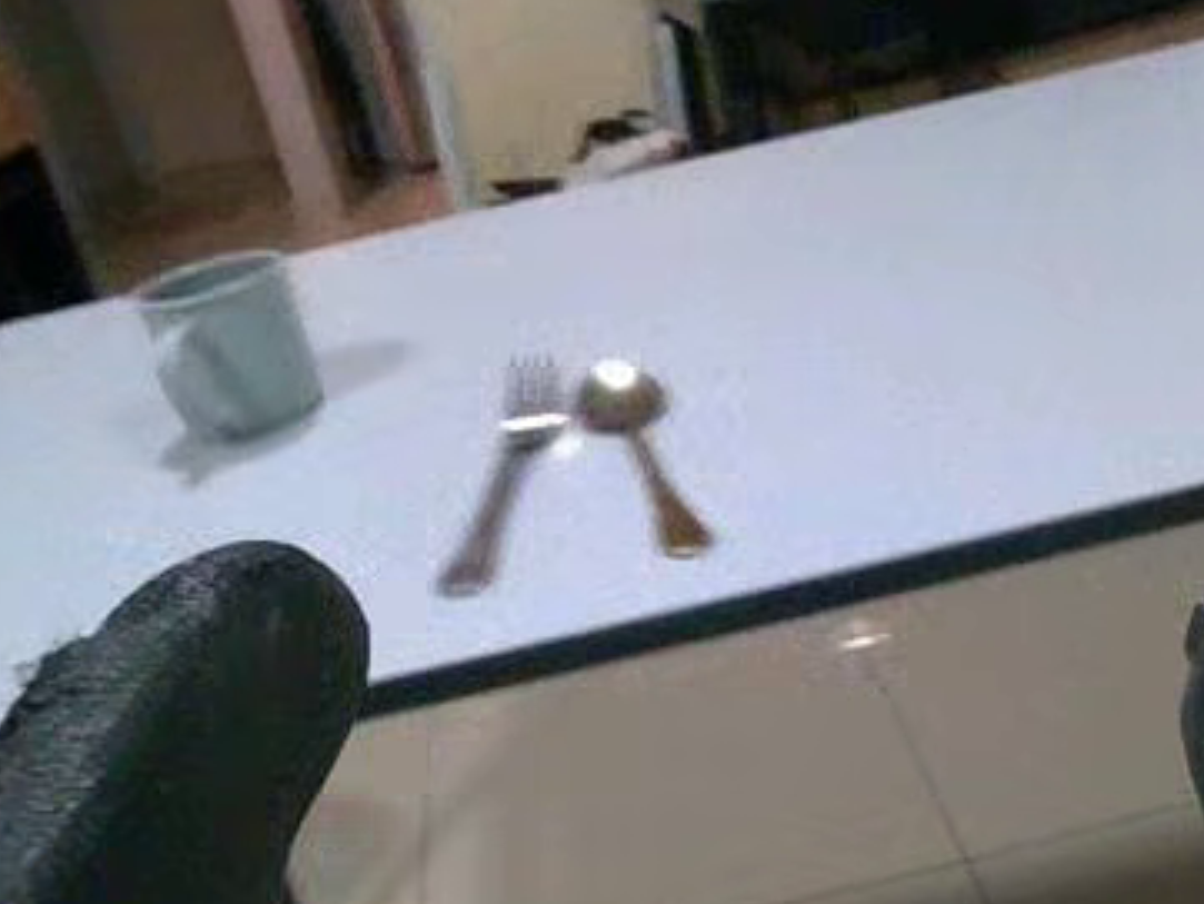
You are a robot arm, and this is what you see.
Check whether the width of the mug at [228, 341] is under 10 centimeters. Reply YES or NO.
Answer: YES.
